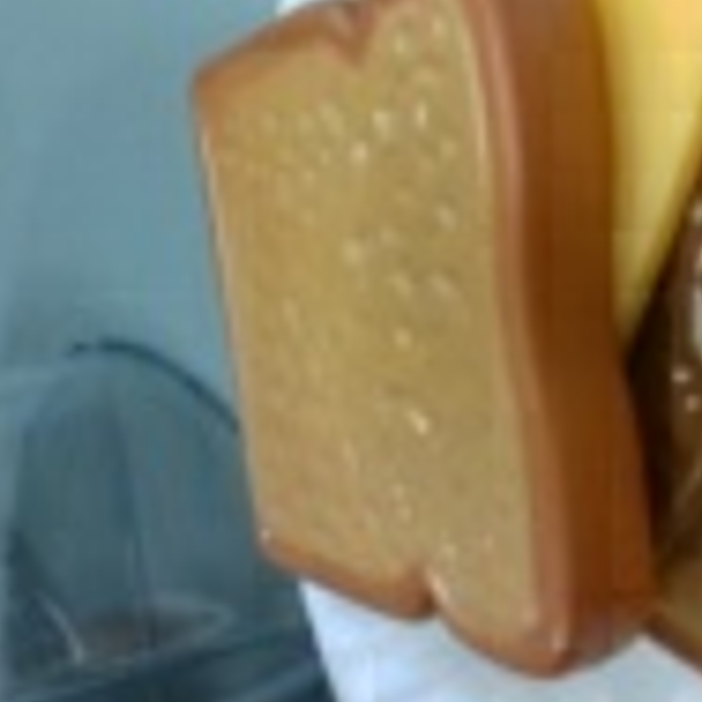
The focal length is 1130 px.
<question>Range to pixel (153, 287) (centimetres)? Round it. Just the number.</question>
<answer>28</answer>
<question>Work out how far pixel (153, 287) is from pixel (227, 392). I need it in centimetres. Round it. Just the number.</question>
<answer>4</answer>
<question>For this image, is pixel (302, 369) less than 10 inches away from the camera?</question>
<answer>yes</answer>
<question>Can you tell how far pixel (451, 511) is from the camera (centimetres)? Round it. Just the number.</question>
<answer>13</answer>
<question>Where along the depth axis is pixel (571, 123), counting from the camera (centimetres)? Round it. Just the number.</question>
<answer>12</answer>
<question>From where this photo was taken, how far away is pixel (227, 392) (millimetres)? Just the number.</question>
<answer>253</answer>
